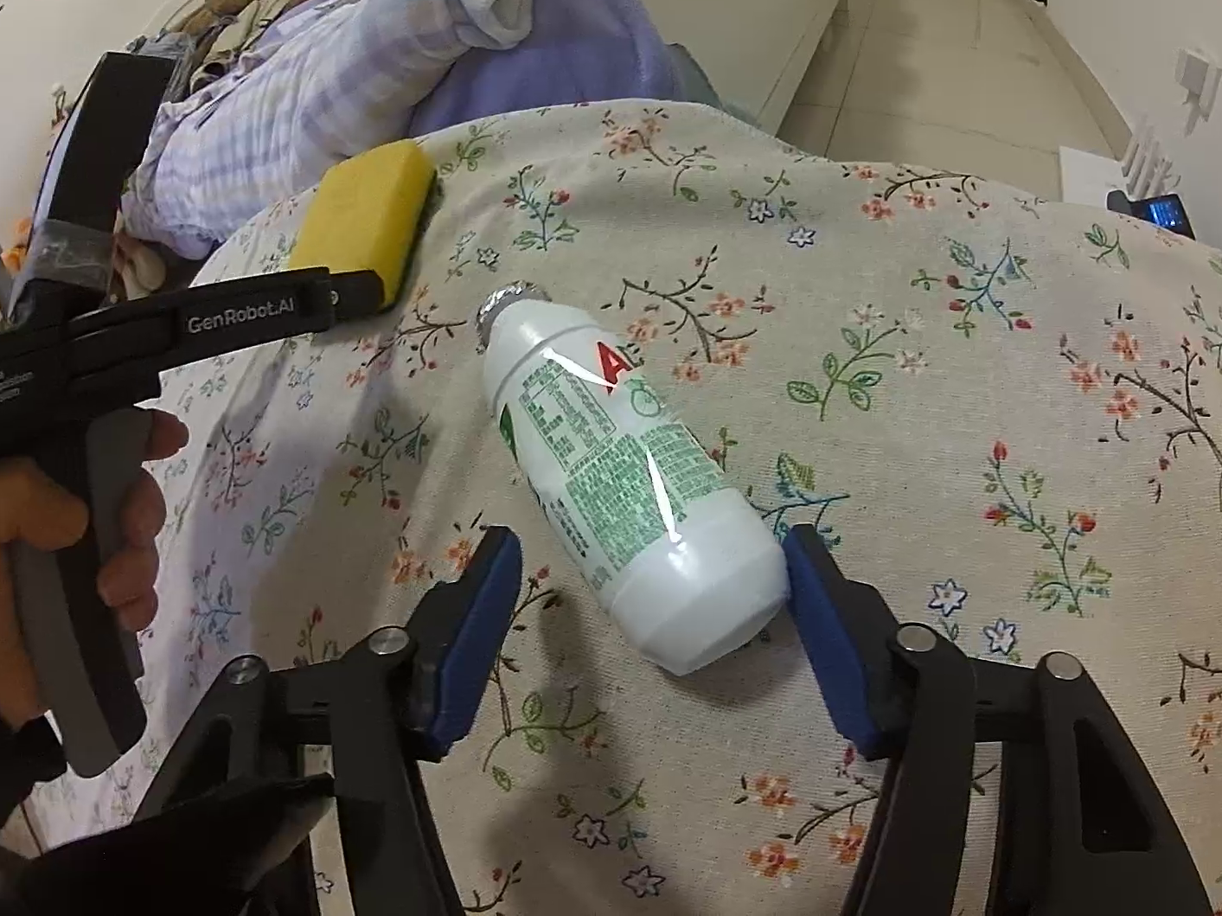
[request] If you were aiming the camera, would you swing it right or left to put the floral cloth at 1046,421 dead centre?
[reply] Right.
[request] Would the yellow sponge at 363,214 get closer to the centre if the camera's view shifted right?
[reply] No.
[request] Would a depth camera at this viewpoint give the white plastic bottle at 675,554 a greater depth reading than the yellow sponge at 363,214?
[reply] No.
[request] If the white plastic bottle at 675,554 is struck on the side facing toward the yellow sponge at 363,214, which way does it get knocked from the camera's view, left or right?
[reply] Right.
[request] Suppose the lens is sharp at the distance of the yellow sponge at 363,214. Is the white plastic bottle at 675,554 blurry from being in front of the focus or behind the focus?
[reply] In front of the focus.
